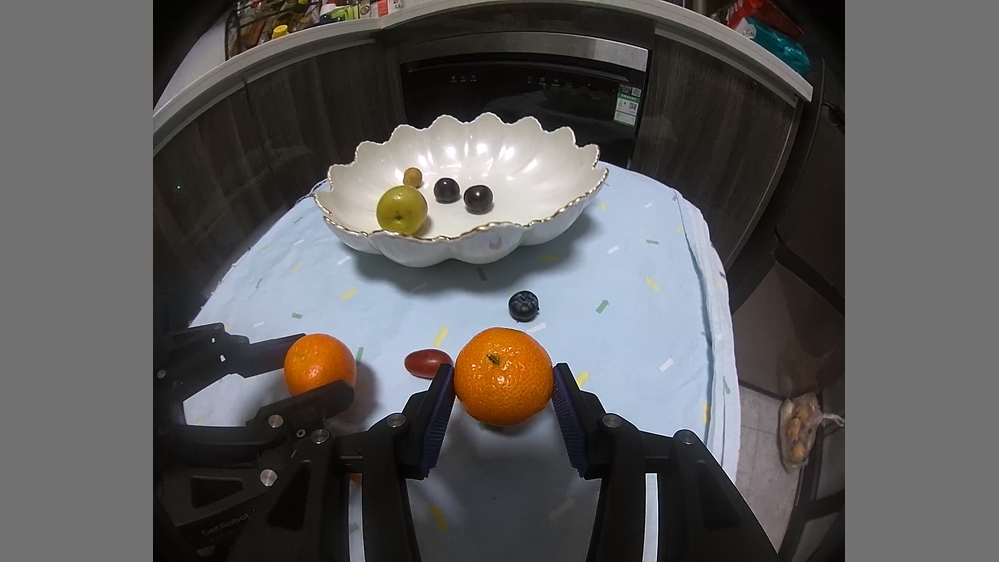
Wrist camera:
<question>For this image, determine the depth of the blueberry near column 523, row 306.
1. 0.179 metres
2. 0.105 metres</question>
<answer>1. 0.179 metres</answer>
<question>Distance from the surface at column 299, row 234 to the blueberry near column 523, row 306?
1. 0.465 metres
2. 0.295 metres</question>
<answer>2. 0.295 metres</answer>
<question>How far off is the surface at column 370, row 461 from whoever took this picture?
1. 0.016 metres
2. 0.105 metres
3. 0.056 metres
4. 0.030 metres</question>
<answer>3. 0.056 metres</answer>
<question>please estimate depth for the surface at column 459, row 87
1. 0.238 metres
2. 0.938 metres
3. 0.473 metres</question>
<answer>3. 0.473 metres</answer>
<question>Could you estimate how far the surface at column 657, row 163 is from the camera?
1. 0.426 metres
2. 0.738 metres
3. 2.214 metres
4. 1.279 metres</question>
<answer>1. 0.426 metres</answer>
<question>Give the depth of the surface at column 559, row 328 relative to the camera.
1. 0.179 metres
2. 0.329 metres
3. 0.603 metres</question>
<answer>1. 0.179 metres</answer>
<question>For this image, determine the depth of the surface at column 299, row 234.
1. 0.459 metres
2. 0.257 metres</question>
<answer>2. 0.257 metres</answer>
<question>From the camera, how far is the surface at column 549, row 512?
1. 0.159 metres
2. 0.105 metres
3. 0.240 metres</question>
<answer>2. 0.105 metres</answer>
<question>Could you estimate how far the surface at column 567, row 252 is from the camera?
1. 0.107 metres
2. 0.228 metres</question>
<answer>2. 0.228 metres</answer>
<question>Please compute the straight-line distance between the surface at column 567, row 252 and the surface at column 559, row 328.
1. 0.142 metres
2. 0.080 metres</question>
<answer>2. 0.080 metres</answer>
